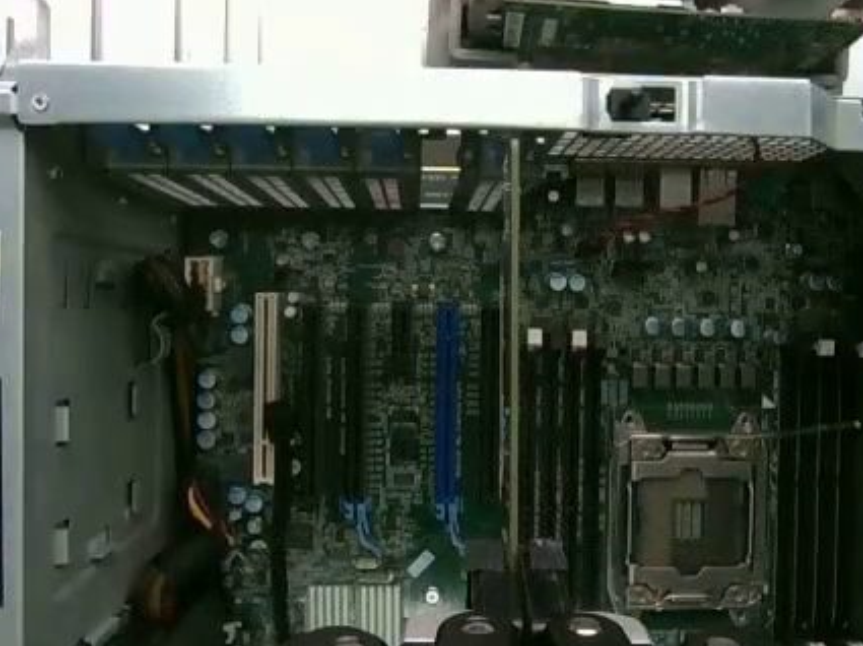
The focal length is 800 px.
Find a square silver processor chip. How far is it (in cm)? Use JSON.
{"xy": [697, 496], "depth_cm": 37.7}
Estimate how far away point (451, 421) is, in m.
0.368
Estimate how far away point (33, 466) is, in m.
0.230
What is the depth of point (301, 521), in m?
0.370
